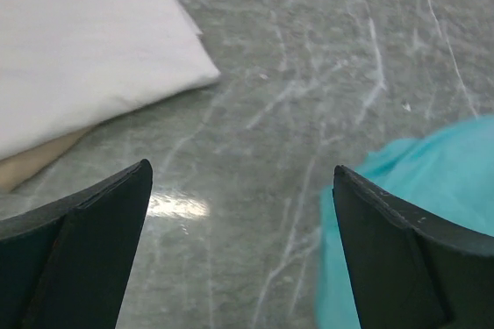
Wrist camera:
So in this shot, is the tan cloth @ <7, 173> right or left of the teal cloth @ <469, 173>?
Left
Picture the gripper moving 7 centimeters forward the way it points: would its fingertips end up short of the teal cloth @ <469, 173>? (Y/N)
Y
